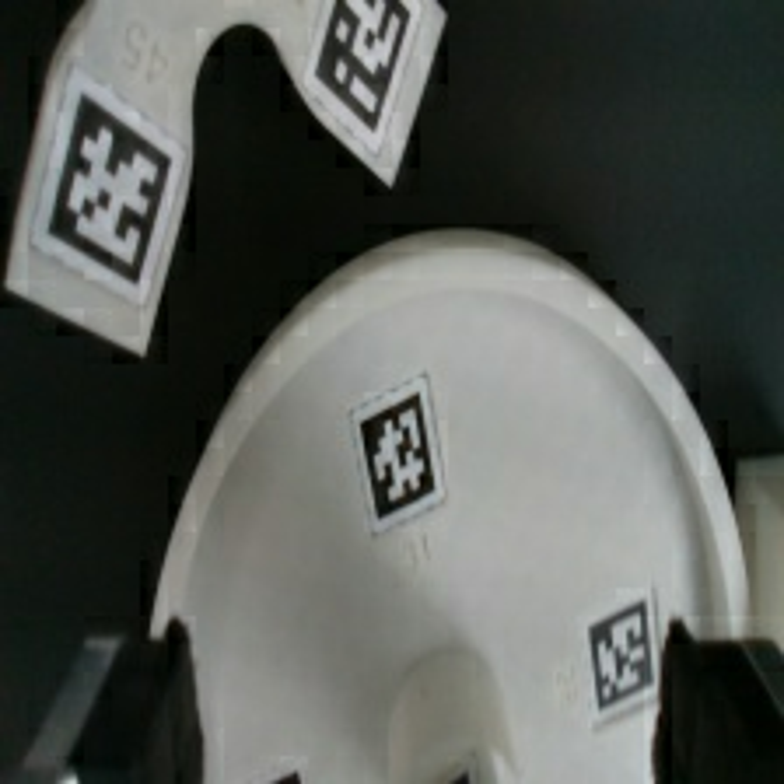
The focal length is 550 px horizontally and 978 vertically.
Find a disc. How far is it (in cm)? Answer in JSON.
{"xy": [421, 386], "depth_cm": 17.3}
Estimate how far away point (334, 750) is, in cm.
19.4
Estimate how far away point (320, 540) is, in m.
0.180
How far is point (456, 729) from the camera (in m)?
0.169
